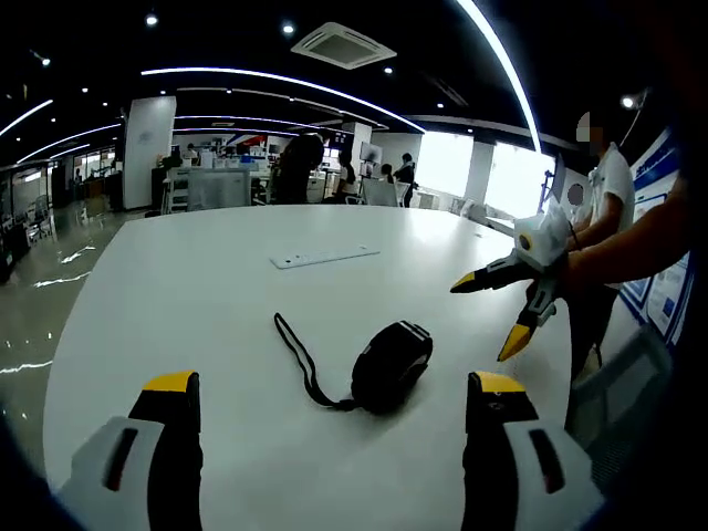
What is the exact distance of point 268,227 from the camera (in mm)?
714

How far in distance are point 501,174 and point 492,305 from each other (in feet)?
18.554

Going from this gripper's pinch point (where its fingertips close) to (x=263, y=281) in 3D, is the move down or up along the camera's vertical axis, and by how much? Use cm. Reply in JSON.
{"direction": "up", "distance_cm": 4.0}

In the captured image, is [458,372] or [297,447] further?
[458,372]

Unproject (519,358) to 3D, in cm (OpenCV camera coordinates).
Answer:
(29.9, 14.9, 29.3)

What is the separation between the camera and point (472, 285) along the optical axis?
31.1cm

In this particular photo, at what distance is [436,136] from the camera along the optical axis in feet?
17.818

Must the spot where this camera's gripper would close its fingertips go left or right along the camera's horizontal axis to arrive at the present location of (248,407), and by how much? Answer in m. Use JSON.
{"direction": "left", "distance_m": 0.097}

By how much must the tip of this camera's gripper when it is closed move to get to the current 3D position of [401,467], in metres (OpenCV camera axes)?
(0.048, 0.118, 0.035)

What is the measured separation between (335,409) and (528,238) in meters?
0.297

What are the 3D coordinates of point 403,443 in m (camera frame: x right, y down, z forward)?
(0.058, 0.165, 0.175)

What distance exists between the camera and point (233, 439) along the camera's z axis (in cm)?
15.1

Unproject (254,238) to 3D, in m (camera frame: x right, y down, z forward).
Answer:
(-0.241, -0.090, 0.602)

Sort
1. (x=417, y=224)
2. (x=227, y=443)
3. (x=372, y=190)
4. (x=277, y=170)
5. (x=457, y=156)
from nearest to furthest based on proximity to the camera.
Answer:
(x=227, y=443), (x=417, y=224), (x=372, y=190), (x=277, y=170), (x=457, y=156)

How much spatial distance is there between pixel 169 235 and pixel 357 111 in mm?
6789

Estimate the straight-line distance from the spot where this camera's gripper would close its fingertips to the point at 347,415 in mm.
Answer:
121

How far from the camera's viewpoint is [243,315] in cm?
31.3

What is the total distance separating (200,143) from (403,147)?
5.946 meters

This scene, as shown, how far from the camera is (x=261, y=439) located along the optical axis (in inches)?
6.28

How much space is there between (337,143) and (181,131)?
183.68 inches

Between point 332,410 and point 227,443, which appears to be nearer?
point 227,443

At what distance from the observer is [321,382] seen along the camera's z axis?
236 mm

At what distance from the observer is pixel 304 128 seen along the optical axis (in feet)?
19.437

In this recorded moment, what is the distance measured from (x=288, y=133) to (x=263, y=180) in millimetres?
3356

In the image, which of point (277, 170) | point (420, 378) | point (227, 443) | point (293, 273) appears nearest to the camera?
point (227, 443)

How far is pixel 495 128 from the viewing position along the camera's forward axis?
3.905m

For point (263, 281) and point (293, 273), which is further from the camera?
point (293, 273)
